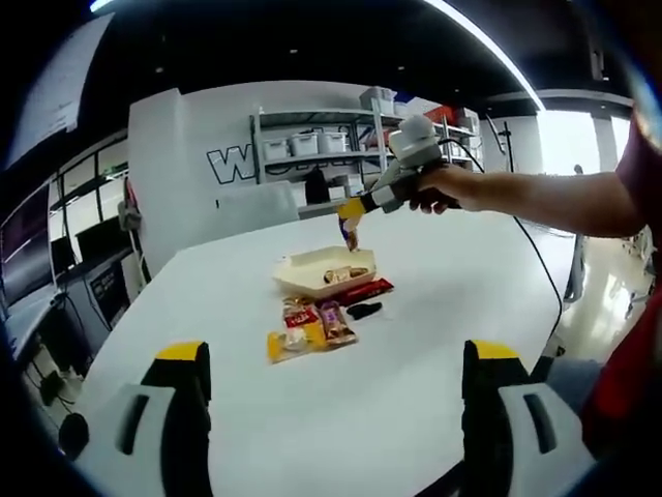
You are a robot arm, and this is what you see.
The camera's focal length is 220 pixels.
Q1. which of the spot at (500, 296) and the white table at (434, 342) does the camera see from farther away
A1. the spot at (500, 296)

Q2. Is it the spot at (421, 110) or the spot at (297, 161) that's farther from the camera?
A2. the spot at (421, 110)

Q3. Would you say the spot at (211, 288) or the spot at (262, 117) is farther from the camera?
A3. the spot at (262, 117)

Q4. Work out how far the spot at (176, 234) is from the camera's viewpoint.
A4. approximately 2.10 m

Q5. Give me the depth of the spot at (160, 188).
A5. approximately 1.88 m

